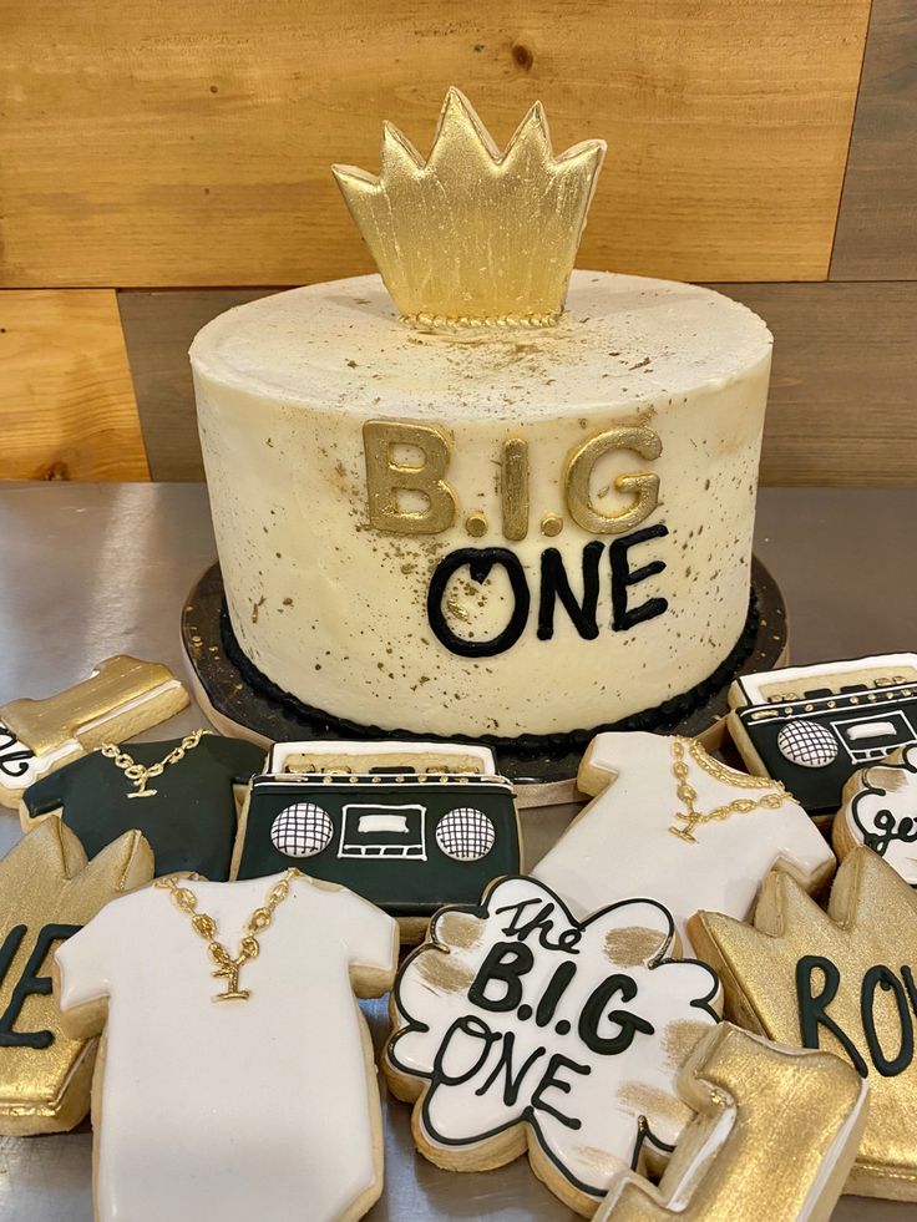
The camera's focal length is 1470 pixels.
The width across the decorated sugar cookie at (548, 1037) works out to 9 centimeters.
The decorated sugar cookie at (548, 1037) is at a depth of 40 centimeters.
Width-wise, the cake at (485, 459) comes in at 22 centimeters.
